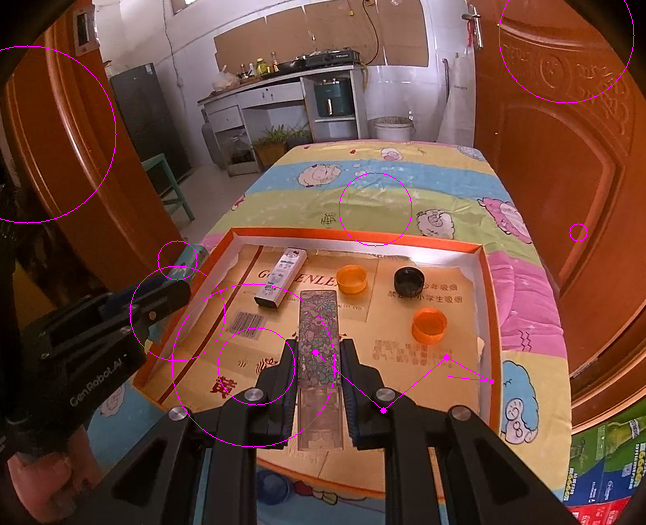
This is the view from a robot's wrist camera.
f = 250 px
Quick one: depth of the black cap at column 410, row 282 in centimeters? 22.9 cm
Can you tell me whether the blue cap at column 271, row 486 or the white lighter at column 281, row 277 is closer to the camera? The blue cap
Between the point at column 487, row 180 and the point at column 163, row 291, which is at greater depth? The point at column 487, row 180
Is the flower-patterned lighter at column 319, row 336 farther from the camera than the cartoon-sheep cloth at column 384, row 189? No
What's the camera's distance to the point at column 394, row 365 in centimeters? 18.1 cm
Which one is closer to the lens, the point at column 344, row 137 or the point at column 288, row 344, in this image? The point at column 288, row 344
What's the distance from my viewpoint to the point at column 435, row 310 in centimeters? 20.0 cm
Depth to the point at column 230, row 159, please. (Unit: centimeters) 197.8 cm
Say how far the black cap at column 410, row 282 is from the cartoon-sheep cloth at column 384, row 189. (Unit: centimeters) 20.6 cm
